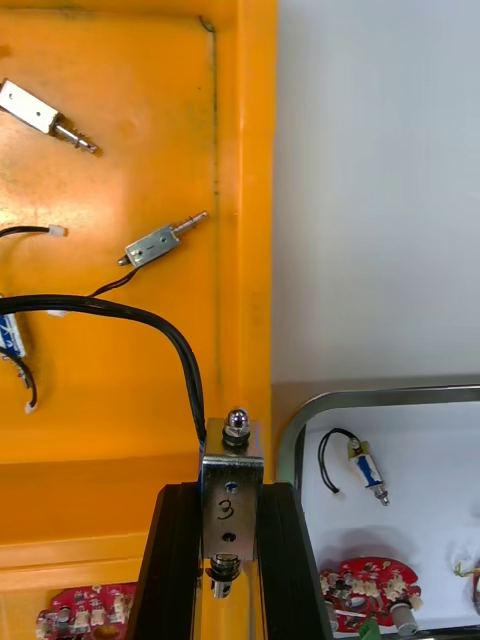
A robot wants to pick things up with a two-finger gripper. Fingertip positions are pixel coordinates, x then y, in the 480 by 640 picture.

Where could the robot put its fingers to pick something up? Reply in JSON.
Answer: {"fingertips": [[342, 480], [387, 461]]}

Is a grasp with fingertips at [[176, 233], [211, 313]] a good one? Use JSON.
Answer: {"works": false, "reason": "finger_hits_object"}

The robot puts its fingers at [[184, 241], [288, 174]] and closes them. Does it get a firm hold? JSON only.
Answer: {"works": false, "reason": "finger_hits_object"}

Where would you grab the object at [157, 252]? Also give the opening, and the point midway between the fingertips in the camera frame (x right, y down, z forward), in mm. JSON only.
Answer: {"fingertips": [[148, 213], [179, 266]], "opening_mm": 36, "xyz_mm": [-40, -42, 236]}

